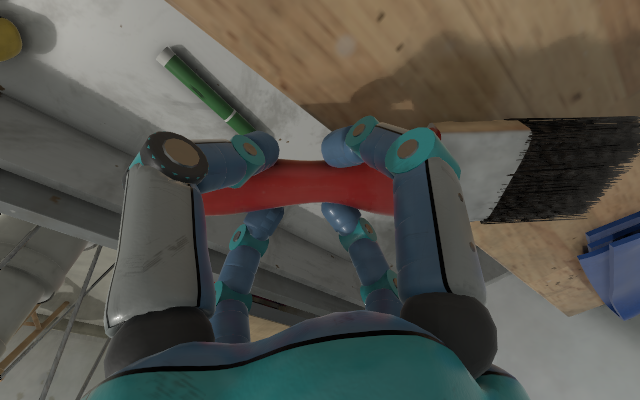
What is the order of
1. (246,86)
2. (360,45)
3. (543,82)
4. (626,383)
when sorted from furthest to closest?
(626,383)
(246,86)
(543,82)
(360,45)

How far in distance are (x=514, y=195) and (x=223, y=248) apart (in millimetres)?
302

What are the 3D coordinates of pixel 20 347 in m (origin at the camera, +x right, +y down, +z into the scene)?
(-1.540, 0.758, 1.386)

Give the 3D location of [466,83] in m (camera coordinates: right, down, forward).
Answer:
(0.080, -0.064, 0.148)

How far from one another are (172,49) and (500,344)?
0.736 m

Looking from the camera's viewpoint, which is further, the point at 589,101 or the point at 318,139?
the point at 318,139

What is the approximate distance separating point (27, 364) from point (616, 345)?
2.547 metres

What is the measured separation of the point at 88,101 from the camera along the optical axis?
0.279m

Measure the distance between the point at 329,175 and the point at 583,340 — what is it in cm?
62.8

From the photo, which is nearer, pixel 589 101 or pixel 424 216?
pixel 424 216

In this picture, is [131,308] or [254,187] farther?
[254,187]

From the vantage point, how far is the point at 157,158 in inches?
2.35

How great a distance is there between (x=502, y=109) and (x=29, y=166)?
14.99 inches

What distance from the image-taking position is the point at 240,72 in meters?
0.273

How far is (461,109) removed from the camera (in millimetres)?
158

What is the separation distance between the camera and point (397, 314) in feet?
0.328

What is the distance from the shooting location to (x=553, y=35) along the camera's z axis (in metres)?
0.135

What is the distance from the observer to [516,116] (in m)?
0.164

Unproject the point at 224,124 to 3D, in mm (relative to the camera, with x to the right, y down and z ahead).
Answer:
(-109, -86, 307)

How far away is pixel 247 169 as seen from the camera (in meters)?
0.090

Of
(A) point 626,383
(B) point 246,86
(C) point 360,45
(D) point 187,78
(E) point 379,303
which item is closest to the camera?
(E) point 379,303

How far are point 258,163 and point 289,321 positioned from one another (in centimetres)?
87.8

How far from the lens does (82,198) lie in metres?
0.266
